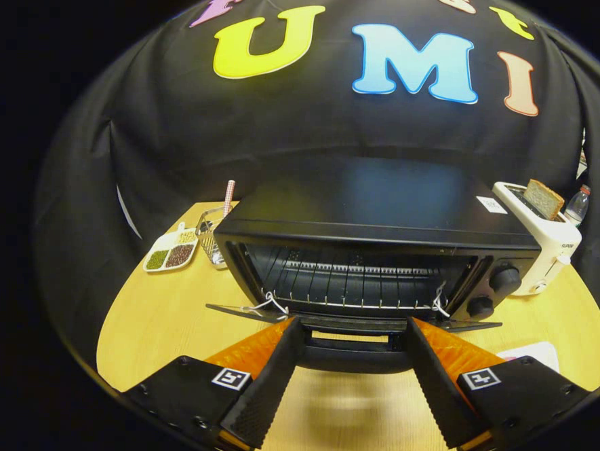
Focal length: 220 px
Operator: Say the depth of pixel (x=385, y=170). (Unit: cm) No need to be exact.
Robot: 29
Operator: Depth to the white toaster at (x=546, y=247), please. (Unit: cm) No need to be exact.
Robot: 16
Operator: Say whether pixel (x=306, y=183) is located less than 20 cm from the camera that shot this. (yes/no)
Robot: No
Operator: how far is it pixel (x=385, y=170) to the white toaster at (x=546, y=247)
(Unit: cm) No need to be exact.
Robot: 29
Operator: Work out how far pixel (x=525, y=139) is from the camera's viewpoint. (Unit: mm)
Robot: 352
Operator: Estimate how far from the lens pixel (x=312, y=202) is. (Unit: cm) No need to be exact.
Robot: 23
